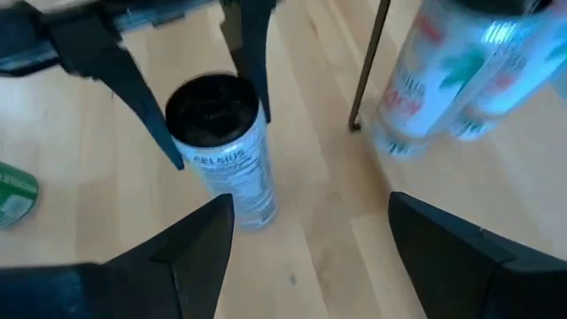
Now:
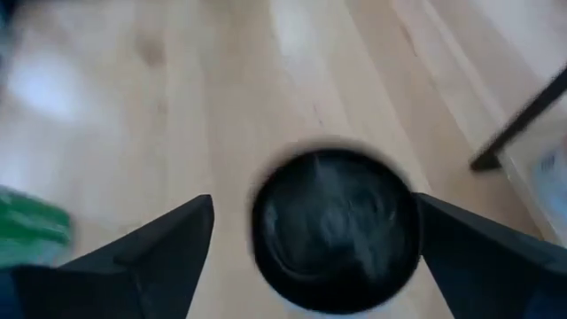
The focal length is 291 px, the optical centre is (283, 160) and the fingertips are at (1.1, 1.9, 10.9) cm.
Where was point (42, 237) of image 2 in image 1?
[13, 191]
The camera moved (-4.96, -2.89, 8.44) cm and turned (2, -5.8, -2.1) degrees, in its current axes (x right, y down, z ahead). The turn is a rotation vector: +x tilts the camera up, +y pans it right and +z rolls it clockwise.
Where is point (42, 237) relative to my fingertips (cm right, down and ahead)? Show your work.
Match in image 1: (13, 191)
Lens distortion: small
Corrected for the turn = (13, 191) rotated by (-2, 5.8, 2.1) degrees = (61, 190)
Parallax in y = 190 - 237 = -47 px
Pixels from centre = 190 - 160 = 30 px
Depth = (focal length × move down - pixels from centre × move ahead) / parallax = (291 × (-2.89) - 30 × 8.44) / (-47) = (-840.99 - 253.2) / (-47) = -1094.19 / (-47) = 23.3 cm
Right of the camera ≈ -19.6 cm
Down from the camera ≈ 6.2 cm
Offset = (right, down, depth) - fingertips = (-19.6, 6.2, 23.3) - (1.1, 1.9, 10.9) = (-20.7, 4.3, 12.4) cm
Between the fingers? no
